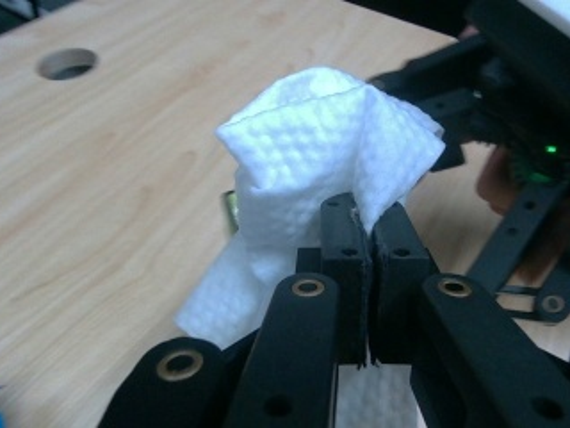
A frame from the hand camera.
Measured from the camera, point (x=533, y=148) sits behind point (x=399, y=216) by 0.9 inches.
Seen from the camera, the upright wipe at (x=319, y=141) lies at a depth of 3.9 inches.
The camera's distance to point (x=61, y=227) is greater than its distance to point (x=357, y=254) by 7.0 inches.
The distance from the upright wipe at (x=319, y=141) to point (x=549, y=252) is 3.5 inches.
